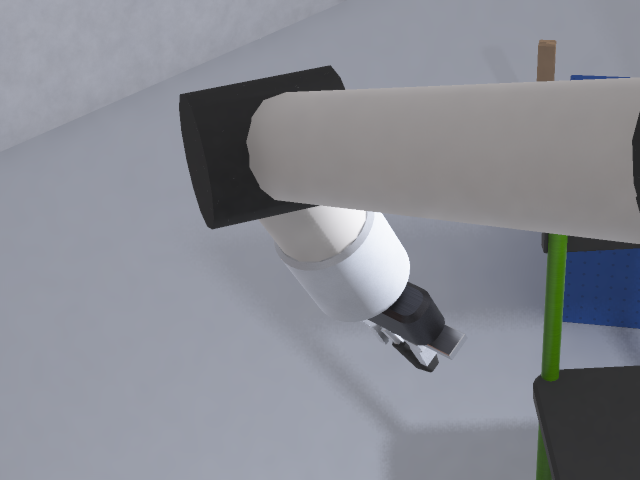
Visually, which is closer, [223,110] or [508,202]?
[508,202]

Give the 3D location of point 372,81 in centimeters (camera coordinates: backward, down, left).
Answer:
(-387.0, -53.4, -17.7)

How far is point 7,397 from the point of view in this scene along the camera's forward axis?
8.515ft

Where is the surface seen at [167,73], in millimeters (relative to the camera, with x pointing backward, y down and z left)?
(-3987, -578, 529)

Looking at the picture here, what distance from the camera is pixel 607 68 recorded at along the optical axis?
12.591 ft

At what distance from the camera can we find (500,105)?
0.41m

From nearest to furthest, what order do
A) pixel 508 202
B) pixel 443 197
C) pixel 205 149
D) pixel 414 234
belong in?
pixel 508 202 → pixel 443 197 → pixel 205 149 → pixel 414 234

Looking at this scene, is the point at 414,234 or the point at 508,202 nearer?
the point at 508,202

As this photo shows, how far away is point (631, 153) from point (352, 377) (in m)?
2.25

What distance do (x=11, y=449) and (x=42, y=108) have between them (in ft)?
4.96

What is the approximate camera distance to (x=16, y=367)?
268.5 centimetres

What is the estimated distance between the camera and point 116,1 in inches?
146.78

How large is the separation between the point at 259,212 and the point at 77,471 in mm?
1918

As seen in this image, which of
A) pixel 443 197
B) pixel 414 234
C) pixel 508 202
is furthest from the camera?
pixel 414 234

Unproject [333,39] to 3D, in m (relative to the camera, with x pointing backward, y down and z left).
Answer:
(-4.192, -0.732, -0.049)

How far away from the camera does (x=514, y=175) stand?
0.40 meters

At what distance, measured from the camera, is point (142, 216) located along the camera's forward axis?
322.5cm

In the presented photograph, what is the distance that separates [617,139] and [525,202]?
0.05 m

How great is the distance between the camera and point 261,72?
3.99 m

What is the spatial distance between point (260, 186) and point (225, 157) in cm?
2.3

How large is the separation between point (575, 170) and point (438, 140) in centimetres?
7.4

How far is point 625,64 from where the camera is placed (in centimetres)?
385.5
